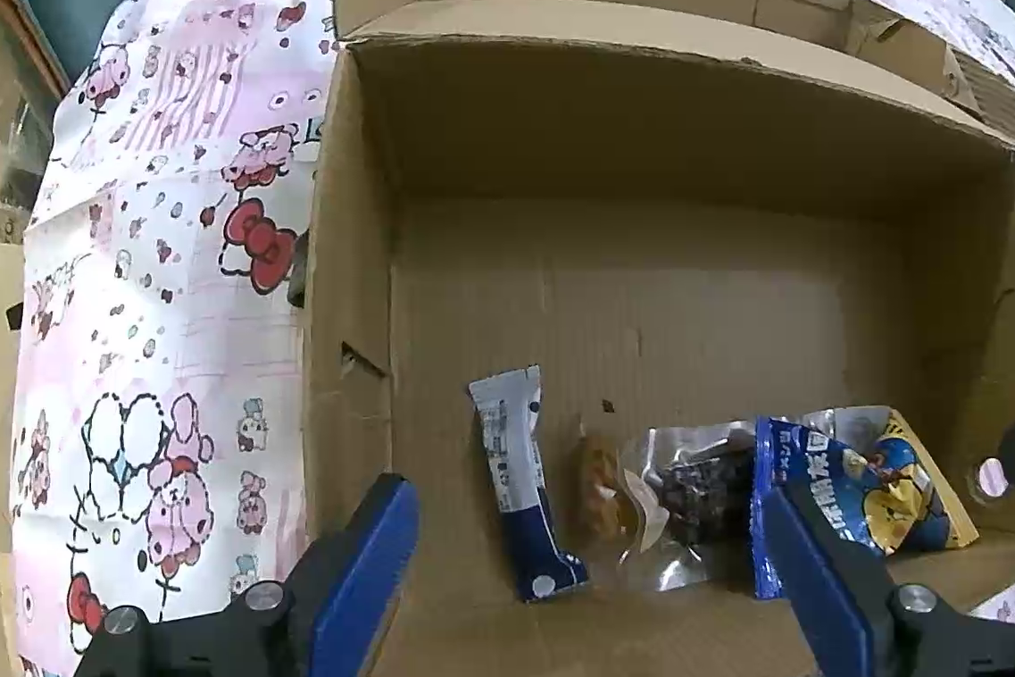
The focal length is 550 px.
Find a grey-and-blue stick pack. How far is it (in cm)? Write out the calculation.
Location: (522, 483)
Edge pixels: (501, 373), (554, 595)
Span in the image = √((554 - 501)² + (595 - 373)²) = 228 px
Real span ≈ 9.0 cm
Distance = focal length × real span / span in the image = 550 × 9.0 / 228 = 21.7 cm
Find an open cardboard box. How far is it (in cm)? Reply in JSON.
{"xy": [353, 268], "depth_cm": 15.2}
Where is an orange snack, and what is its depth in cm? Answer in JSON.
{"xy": [600, 493], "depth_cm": 20.7}
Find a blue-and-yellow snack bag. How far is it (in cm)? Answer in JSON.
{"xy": [853, 483], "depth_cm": 20.1}
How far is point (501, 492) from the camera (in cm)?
20.1
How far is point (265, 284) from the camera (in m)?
0.23
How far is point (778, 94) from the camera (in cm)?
16.5
